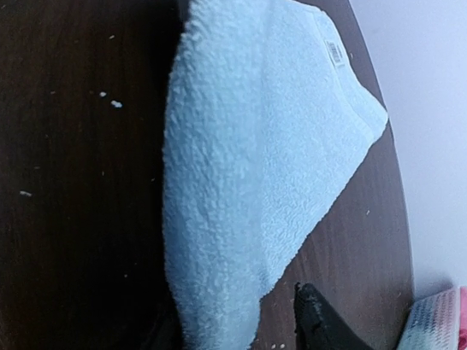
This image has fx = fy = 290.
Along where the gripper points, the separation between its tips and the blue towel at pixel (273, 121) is 9.9 centimetres.
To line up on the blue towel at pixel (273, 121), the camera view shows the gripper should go up.
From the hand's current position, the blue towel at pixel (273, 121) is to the right.
